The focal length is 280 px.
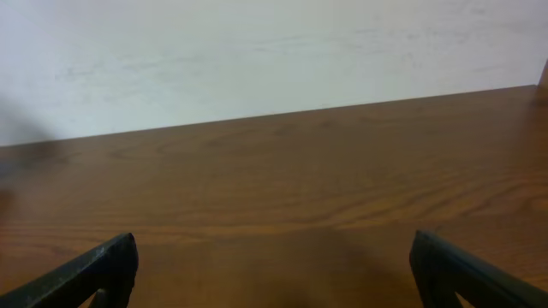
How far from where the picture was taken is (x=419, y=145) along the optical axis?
44.4cm

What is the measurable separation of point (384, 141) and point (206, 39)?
0.383 m

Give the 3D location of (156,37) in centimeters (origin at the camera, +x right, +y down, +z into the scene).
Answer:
(-22.4, -22.5, 53.7)

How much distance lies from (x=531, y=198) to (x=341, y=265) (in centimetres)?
24.4

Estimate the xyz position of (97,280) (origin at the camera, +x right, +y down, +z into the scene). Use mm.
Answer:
(-47, 34, 74)

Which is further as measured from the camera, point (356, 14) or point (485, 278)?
point (356, 14)

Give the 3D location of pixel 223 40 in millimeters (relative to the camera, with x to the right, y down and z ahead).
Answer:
(-93, -219, 540)

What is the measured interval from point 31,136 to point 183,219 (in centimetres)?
55.9

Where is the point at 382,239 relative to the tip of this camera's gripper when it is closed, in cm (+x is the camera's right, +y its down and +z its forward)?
(11.9, 5.8, 20.1)

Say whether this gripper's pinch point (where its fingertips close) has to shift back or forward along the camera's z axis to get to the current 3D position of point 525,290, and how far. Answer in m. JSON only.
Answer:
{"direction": "back", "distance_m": 0.037}

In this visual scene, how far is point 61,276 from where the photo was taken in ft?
0.211

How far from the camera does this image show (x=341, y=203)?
0.353 meters

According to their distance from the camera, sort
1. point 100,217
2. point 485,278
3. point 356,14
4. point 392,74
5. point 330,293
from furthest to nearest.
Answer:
point 392,74 > point 356,14 > point 100,217 > point 330,293 > point 485,278

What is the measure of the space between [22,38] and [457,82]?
887mm

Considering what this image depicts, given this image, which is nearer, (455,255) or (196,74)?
(455,255)

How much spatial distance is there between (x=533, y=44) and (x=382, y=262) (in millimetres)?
584

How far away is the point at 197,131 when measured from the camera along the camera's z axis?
597 millimetres

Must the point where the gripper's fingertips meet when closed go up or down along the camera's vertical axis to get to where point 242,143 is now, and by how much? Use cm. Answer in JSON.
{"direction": "up", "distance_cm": 5.3}

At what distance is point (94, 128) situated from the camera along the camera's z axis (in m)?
0.643

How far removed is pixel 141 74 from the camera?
575mm

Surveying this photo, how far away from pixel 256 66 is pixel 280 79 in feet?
0.187

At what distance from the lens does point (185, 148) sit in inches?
21.11

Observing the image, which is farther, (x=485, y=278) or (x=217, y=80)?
(x=217, y=80)

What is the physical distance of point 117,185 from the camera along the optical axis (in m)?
0.454

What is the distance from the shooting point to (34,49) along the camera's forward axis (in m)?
0.551

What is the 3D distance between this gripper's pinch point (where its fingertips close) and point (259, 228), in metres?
0.245

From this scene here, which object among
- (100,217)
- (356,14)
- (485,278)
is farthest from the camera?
(356,14)
